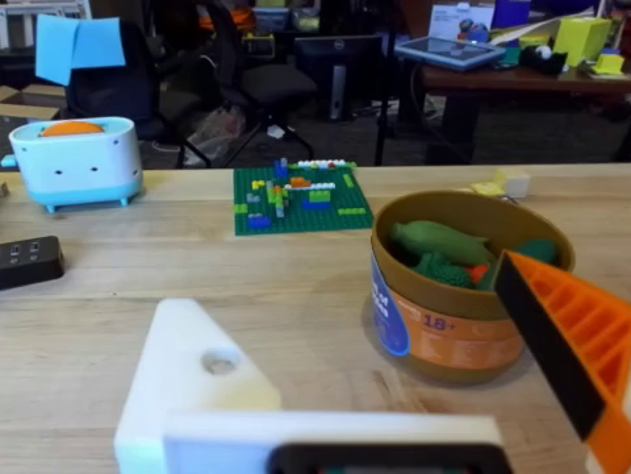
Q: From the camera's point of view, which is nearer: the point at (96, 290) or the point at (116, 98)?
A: The point at (96, 290).
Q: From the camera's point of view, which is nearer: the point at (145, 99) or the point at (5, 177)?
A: The point at (5, 177).
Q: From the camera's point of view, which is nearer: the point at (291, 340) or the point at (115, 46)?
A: The point at (291, 340).
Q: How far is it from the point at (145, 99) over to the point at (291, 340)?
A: About 1.78 m.
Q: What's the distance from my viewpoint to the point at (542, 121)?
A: About 3.32 m.
